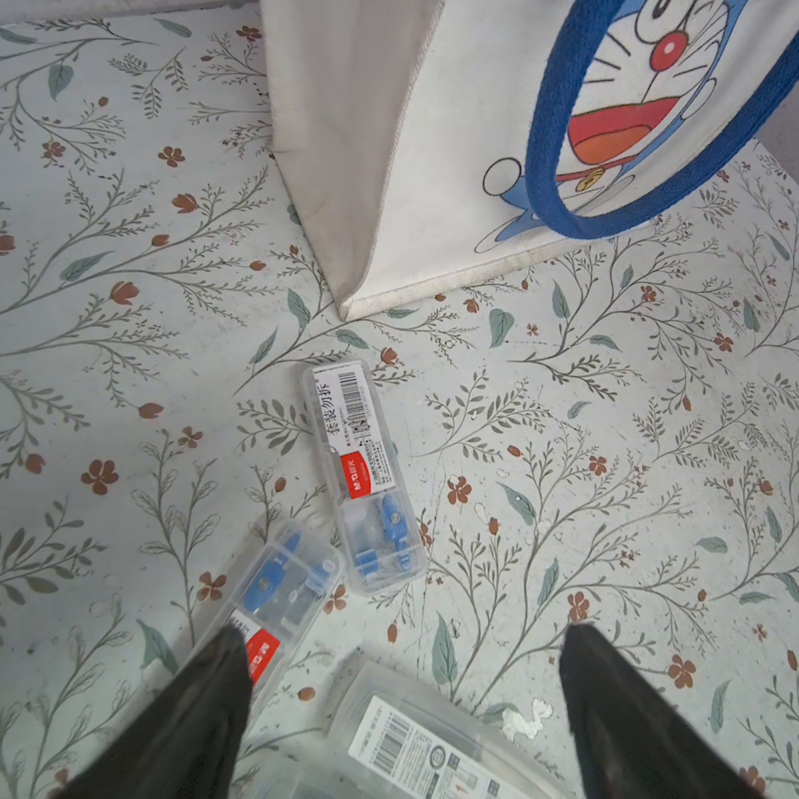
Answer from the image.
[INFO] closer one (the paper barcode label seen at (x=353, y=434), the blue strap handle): the blue strap handle
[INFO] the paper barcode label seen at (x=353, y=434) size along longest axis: 7 centimetres
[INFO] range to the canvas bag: 20 centimetres
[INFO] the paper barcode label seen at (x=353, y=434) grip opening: 3 centimetres
